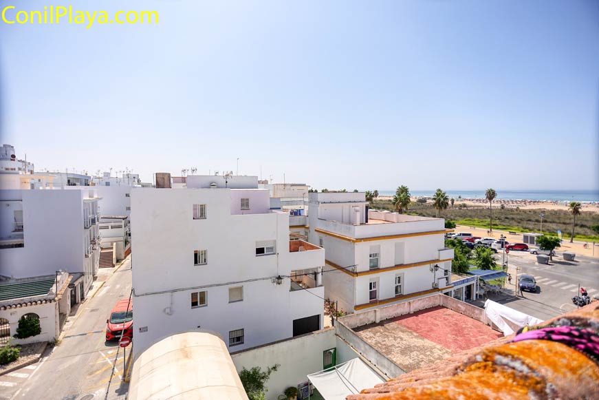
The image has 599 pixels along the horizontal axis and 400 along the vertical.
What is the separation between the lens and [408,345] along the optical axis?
15.0 metres

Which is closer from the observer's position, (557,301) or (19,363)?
(19,363)

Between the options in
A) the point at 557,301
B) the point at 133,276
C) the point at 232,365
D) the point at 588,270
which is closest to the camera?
the point at 232,365

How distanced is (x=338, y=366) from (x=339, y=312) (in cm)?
763

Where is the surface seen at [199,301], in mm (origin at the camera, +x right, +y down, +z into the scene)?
(-5721, 5800, 16234)

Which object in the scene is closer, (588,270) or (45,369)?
(45,369)

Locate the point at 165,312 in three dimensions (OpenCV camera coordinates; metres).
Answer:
(-7.31, 6.11, 15.42)

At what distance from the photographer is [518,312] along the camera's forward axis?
51.6 ft

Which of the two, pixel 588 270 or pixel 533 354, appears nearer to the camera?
pixel 533 354

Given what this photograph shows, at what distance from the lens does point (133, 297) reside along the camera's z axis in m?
15.0

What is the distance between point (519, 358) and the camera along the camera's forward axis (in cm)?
191

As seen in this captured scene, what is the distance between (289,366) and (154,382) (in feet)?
26.4

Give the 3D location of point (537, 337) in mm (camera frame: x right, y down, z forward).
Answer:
(1808, 1040, 2150)

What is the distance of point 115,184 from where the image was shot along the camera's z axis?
6169 cm

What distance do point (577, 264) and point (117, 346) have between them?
187 ft

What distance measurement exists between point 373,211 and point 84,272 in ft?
96.8

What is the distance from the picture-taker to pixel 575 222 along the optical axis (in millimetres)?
73125

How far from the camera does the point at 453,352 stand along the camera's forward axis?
46.1 ft

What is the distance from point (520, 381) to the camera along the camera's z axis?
181 centimetres

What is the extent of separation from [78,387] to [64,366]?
2.70 metres

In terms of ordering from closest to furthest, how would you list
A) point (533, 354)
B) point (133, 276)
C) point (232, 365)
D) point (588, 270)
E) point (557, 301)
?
point (533, 354) → point (232, 365) → point (133, 276) → point (557, 301) → point (588, 270)

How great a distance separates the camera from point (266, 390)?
14.1m

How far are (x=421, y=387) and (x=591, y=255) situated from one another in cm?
6372
